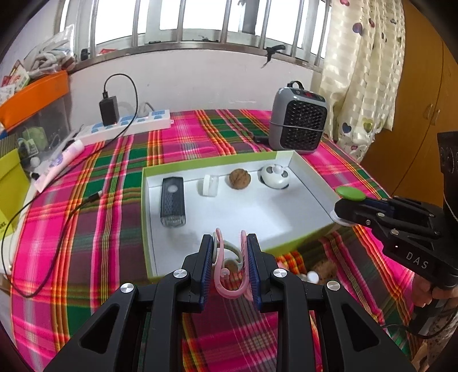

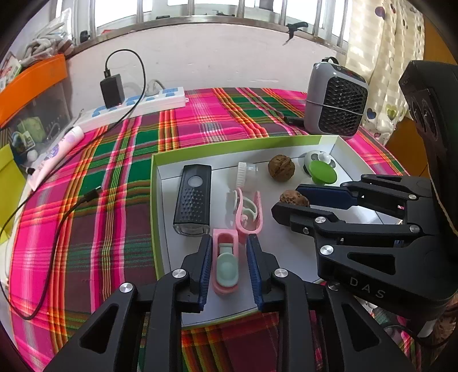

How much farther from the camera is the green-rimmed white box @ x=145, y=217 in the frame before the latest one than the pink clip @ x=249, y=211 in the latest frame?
2.2 cm

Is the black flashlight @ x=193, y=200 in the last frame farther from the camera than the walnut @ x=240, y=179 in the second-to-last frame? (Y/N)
N

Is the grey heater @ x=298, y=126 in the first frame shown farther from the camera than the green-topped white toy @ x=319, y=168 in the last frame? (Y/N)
Y

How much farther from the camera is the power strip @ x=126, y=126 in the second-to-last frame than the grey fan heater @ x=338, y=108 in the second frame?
11.7 cm

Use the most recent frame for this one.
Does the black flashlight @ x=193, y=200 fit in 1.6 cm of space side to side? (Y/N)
N

